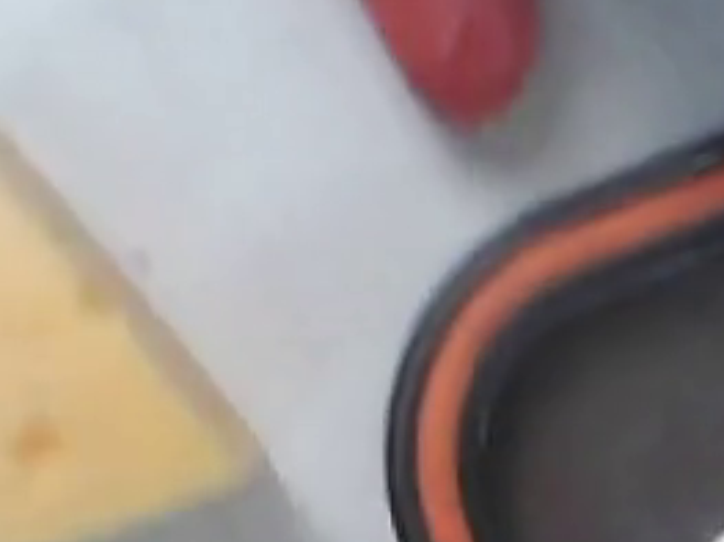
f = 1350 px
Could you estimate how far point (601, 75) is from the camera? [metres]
0.224
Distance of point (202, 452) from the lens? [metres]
0.188
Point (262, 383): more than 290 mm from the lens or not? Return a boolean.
false
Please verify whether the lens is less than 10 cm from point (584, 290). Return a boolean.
false
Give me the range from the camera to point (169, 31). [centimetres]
23.0
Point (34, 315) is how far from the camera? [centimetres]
19.1
